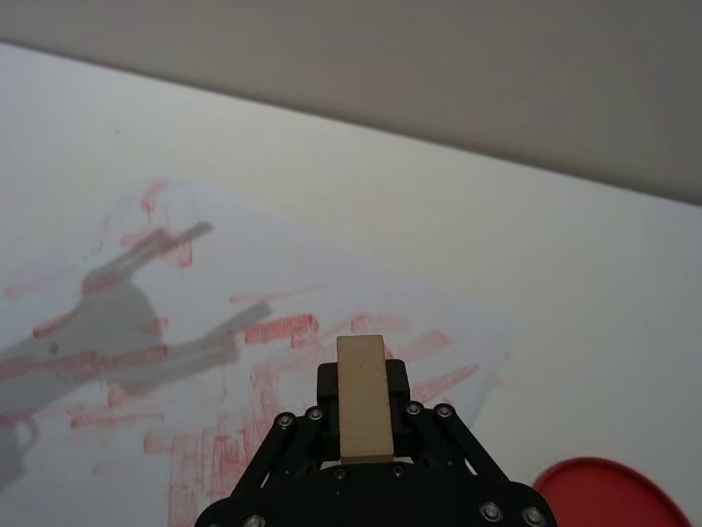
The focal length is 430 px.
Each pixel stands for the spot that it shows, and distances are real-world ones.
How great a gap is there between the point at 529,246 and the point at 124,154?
1.098 ft

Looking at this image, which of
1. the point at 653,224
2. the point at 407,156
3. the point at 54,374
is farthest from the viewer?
the point at 407,156

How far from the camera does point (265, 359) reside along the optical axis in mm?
236

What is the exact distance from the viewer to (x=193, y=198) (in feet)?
1.08

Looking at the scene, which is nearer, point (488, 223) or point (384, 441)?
point (384, 441)

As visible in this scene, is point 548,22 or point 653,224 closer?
point 548,22

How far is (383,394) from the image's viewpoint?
0.476ft

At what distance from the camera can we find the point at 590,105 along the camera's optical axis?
290 millimetres

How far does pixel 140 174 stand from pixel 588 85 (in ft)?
1.11

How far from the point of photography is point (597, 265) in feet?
0.90

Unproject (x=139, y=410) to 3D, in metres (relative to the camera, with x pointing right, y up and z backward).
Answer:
(-0.107, -0.075, -0.220)

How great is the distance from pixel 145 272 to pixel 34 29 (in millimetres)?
419

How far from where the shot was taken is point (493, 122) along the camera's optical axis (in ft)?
1.09

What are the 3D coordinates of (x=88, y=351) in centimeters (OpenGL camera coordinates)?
(-14.8, -5.0, -24.4)

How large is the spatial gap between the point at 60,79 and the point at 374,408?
50.9cm

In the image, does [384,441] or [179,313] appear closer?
[384,441]

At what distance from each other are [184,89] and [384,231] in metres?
0.28

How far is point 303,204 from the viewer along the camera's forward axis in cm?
32.1

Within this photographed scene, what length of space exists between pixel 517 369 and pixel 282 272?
0.493 ft

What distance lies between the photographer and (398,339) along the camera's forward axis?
24.3cm

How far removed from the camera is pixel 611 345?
241 mm

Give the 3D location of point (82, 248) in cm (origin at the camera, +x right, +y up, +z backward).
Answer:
(-18.5, 1.1, -29.8)

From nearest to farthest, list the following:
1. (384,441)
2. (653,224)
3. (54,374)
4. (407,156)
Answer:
1. (384,441)
2. (54,374)
3. (653,224)
4. (407,156)
